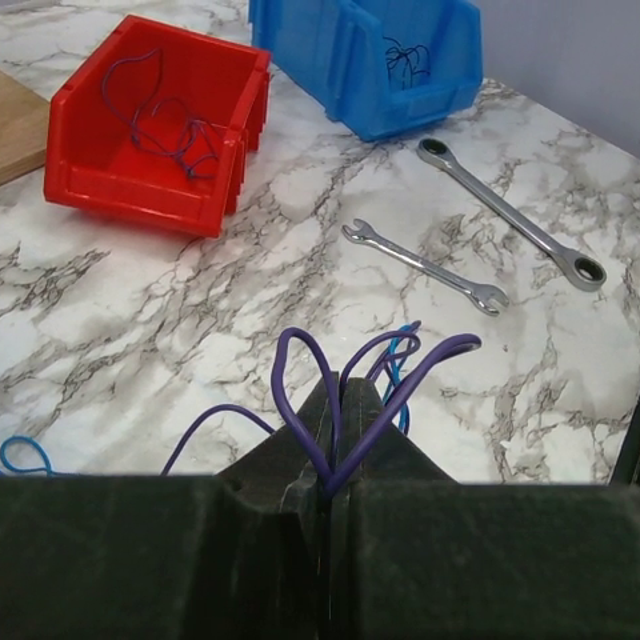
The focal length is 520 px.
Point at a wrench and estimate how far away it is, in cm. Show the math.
Position in the image: (584, 272)
Edges: (419, 144), (600, 285)
Size in pixels = √((600 − 419)² + (285 − 144)²) = 229 px
Real size ≈ 22.6 cm
Depth = focal length × real size ÷ size in pixels = 520 × 22.6 ÷ 229 = 51.3 cm
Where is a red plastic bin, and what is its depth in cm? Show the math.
Position in the image: (214, 79)
Edges: (53, 99), (256, 148)
Size in pixels = √((256 − 53)² + (148 − 99)²) = 209 px
Real size ≈ 17.0 cm
Depth = focal length × real size ÷ size in pixels = 520 × 17.0 ÷ 209 = 42.3 cm
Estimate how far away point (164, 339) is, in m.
0.338
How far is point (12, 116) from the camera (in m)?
0.412
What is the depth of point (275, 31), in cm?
55.4
